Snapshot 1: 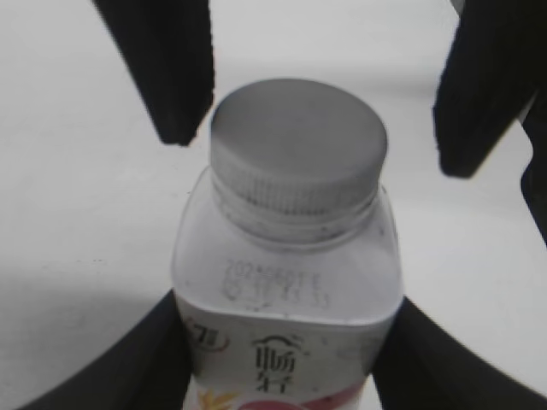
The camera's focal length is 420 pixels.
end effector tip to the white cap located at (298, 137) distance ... 5.8 centimetres
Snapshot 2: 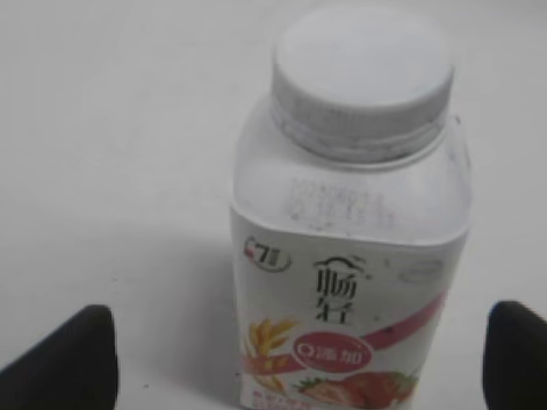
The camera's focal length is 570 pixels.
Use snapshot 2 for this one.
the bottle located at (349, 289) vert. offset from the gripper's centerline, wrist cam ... 0.7 centimetres up
